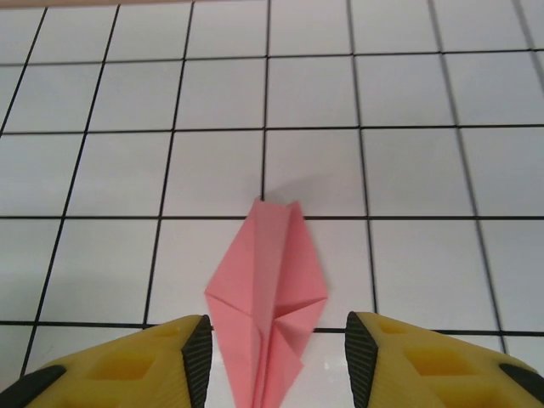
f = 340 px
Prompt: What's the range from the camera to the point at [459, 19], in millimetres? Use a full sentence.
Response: The range from the camera to the point at [459, 19] is 394 millimetres.

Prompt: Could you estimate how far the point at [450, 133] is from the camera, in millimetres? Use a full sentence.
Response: From the viewpoint of this photo, the point at [450, 133] is 341 millimetres away.

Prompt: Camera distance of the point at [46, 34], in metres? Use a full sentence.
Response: The point at [46, 34] lies at roughly 0.422 metres from the camera.

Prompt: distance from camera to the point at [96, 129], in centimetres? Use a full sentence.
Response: From where the picture was taken, the point at [96, 129] is about 36.7 centimetres away.

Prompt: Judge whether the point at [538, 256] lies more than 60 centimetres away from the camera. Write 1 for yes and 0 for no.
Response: 0

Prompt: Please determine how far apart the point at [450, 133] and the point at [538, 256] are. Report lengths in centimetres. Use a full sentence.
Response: The point at [538, 256] lies at a distance from the point at [450, 133] of about 13.9 centimetres.

